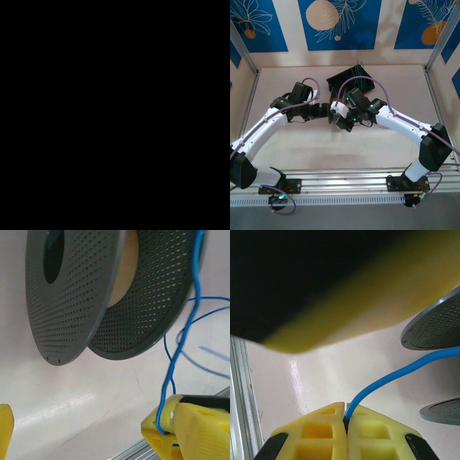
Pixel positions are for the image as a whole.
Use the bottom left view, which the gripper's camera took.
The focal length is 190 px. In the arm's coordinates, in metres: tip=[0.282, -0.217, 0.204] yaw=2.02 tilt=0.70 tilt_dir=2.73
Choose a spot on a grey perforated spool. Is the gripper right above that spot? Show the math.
Grey perforated spool: pixel (80, 297)
Spot straight below the gripper: (16, 367)
Gap right in the picture ≈ 0.009 m
Gap up in the picture ≈ 0.061 m
Picture right, in the arm's axes = (cos(yaw), sin(yaw)) = (cos(2.02), sin(2.02)) = (-0.434, 0.901)
Picture up, in the arm's axes = (-sin(yaw), cos(yaw)) = (-0.901, -0.434)
Move = gap right * picture right + gap up * picture up = 0.009 * (-0.434, 0.901) + 0.061 * (-0.901, -0.434) = (-0.059, -0.018) m
Target = tip + move = (0.282, -0.217) + (-0.059, -0.018) = (0.223, -0.235) m
Distance to move = sqrt((-0.059)^2 + (-0.018)^2) = 0.062 m
Lined up (within 0.02 m)? 0.062 >= 0.02, so no
